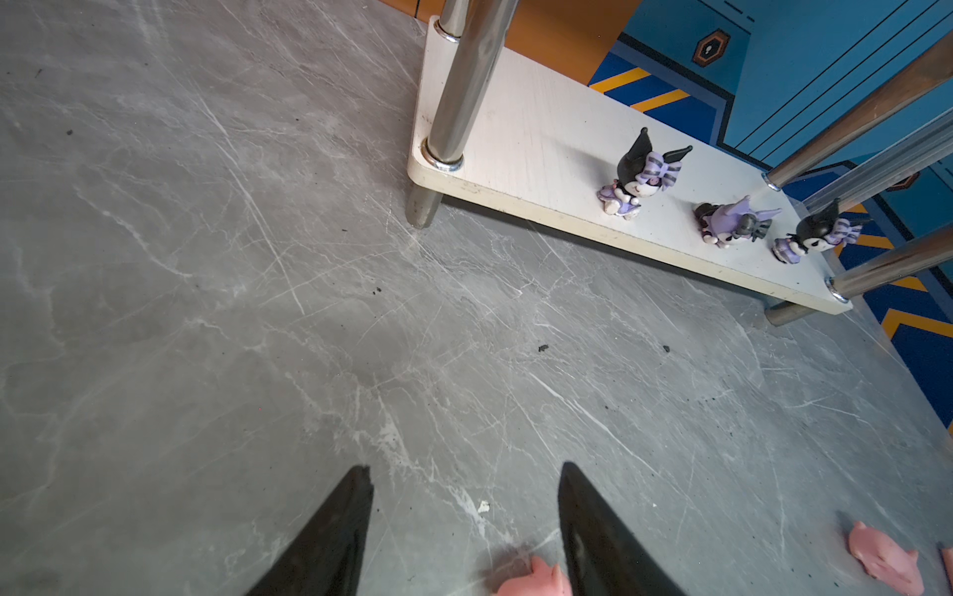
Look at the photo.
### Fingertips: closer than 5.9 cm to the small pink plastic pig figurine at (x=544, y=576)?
No.

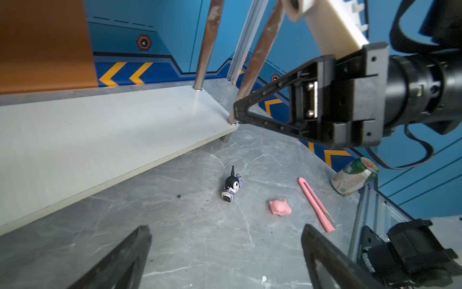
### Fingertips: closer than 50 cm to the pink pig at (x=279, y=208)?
Yes.

